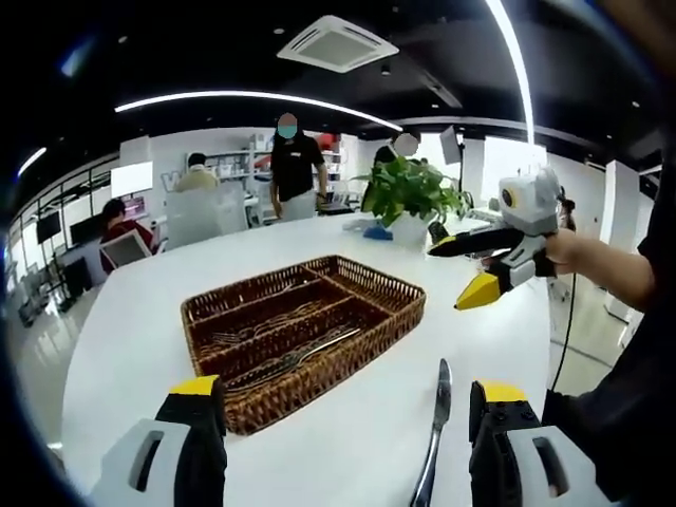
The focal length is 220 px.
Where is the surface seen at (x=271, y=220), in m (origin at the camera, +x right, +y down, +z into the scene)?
(-0.977, -0.670, 2.620)

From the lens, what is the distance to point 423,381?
0.822 ft

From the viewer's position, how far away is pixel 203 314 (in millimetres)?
328

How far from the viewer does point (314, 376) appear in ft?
0.70

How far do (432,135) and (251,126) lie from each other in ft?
12.96

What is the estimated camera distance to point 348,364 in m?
0.25

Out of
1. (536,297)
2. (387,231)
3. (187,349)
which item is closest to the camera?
(187,349)

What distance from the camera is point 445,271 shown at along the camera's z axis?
1.889 ft

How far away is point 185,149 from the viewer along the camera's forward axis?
282.0 centimetres

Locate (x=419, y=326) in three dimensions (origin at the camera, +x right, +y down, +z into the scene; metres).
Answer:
(0.118, 0.090, 0.357)

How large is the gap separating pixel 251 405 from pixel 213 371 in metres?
0.09

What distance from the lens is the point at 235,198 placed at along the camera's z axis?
1.03 metres

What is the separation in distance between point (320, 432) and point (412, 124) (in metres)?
5.68

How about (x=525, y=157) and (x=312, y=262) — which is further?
(x=525, y=157)

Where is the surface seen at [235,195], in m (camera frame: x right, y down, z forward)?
(-0.616, -0.417, 1.029)

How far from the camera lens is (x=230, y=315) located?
29.7 cm

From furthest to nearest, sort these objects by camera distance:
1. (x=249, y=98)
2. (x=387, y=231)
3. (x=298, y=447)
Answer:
1. (x=249, y=98)
2. (x=387, y=231)
3. (x=298, y=447)

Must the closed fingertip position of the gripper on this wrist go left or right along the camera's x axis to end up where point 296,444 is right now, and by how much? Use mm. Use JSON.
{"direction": "left", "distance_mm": 51}

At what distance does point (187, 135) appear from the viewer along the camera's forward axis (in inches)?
107.78

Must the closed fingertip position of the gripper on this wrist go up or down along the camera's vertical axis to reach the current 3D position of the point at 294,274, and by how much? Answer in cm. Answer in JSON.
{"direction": "up", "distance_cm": 4.9}

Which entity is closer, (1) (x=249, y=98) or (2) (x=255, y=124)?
(1) (x=249, y=98)

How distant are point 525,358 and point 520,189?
0.868 ft

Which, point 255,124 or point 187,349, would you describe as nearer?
point 187,349

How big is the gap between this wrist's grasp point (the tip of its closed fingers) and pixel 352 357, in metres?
0.14

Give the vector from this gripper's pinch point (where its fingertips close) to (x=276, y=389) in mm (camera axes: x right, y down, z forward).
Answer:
(-66, 57, 55)

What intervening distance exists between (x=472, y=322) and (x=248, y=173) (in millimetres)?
4505

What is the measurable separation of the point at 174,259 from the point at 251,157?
13.006ft
